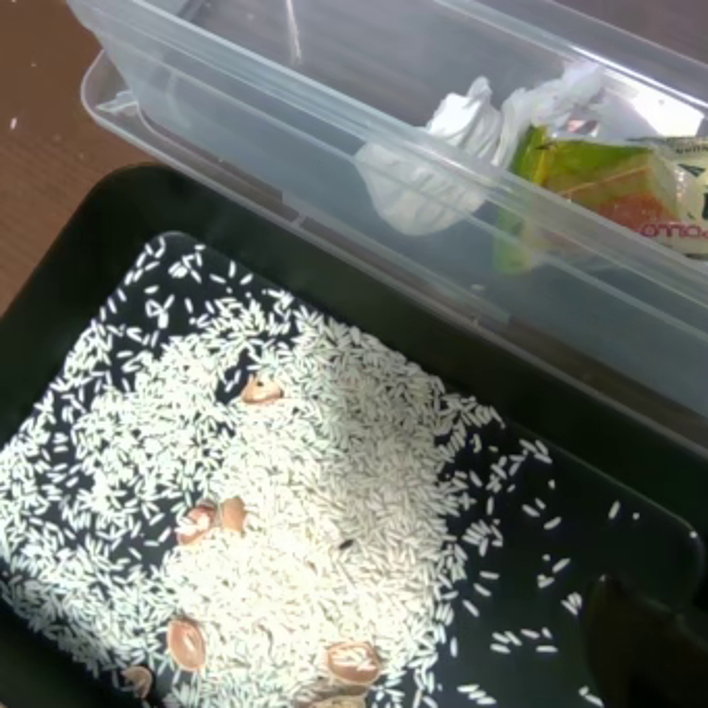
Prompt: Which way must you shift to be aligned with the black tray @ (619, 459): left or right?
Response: right

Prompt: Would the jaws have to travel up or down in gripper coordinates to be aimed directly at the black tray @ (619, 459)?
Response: down

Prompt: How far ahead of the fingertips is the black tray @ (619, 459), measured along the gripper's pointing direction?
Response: roughly 12.9 cm

